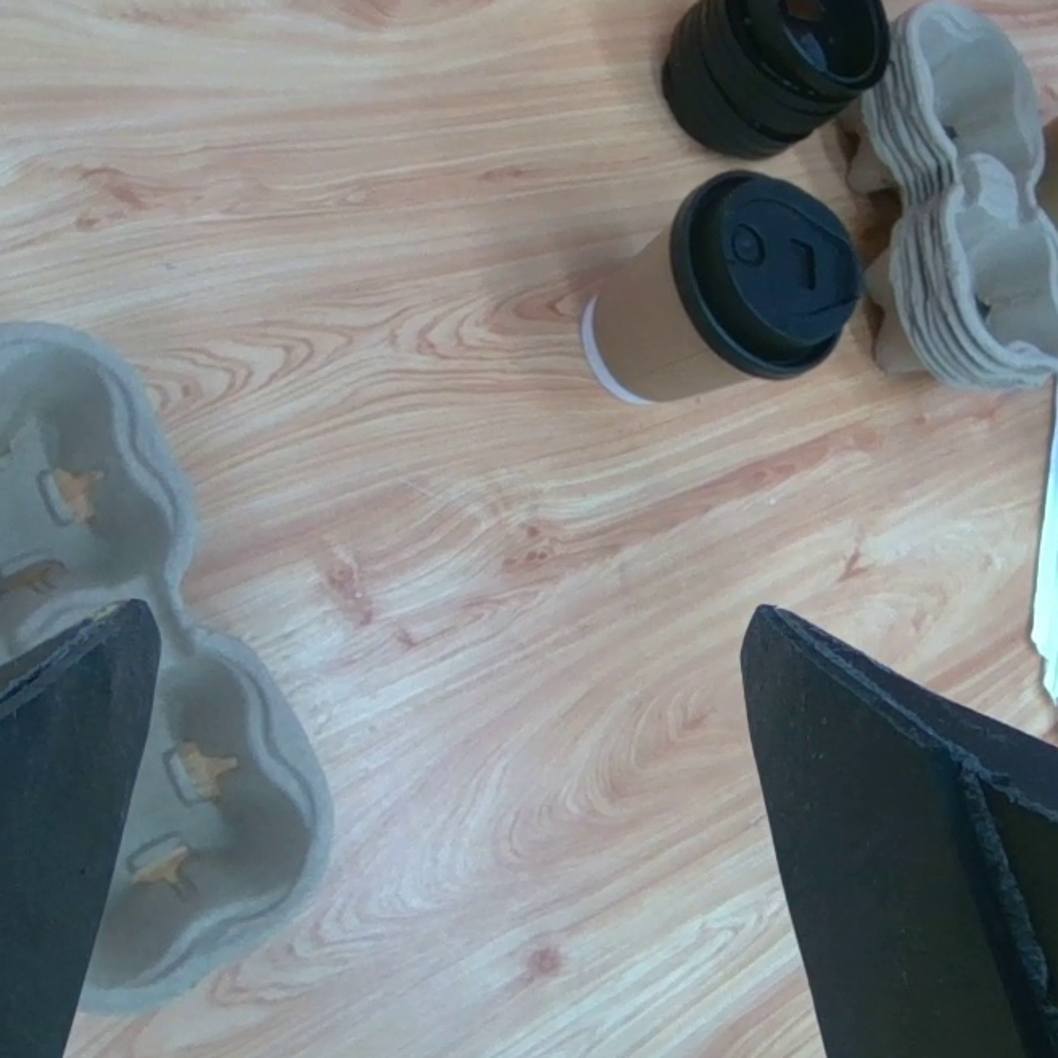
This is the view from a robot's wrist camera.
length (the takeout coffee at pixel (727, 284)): 5 inches.
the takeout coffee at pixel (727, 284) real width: 3 inches.
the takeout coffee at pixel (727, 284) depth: 16 inches.
